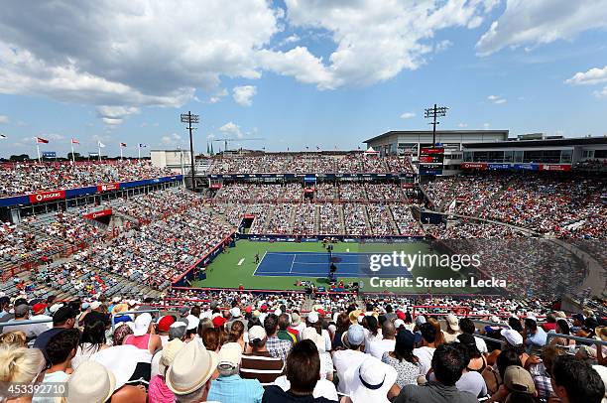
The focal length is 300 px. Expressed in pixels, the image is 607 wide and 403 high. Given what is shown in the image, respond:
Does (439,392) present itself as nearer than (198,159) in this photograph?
Yes

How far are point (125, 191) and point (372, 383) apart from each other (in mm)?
42795

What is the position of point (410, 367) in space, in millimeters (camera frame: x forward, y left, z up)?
(3900, -1365, -2127)

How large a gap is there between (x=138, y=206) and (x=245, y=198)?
51.9 feet

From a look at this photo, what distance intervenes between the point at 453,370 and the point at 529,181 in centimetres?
4554

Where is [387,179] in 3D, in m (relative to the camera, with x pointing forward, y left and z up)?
(51.53, -14.18, 3.78)

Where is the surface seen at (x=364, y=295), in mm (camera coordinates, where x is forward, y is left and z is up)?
(21109, -4227, -6495)

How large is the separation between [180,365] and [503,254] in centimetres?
2269

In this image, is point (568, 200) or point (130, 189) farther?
point (130, 189)

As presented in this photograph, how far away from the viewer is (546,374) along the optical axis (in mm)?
3938

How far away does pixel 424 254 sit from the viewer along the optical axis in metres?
27.1

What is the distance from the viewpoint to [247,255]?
32.1 meters

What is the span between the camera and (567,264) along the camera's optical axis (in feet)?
59.1

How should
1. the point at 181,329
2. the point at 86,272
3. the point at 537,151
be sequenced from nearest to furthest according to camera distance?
1. the point at 181,329
2. the point at 86,272
3. the point at 537,151

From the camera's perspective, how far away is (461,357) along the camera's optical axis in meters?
2.75

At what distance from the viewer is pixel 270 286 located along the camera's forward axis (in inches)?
955

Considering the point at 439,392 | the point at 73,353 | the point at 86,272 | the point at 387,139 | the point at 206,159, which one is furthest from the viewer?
the point at 387,139

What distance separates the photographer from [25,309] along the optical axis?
7262 millimetres

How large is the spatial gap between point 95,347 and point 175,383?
2.96m

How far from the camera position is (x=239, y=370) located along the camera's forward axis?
3707mm

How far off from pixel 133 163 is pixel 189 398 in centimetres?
5309

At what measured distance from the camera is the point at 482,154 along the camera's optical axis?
47.1 m

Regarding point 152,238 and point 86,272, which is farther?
point 152,238
